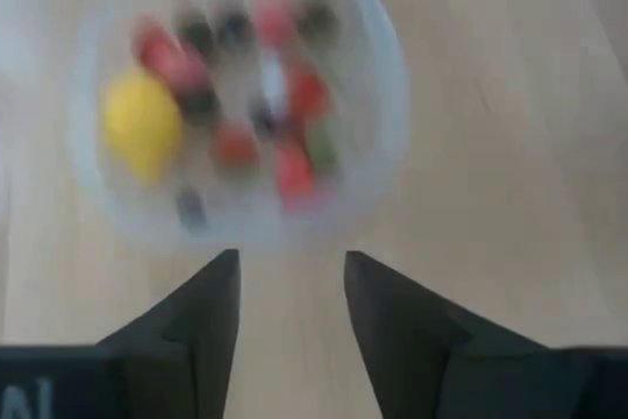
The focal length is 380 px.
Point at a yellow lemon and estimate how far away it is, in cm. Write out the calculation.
Location: (142, 120)
Edge pixels: (114, 151), (171, 97)
Span in pixels = √((171 − 114)² + (151 − 97)²) = 79 px
Actual span ≈ 4.4 cm
Depth = focal length × actual span ÷ span in pixels = 380 × 4.4 ÷ 79 = 21.2 cm
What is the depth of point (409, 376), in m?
0.08
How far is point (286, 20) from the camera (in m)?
0.22
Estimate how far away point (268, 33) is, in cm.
22.1
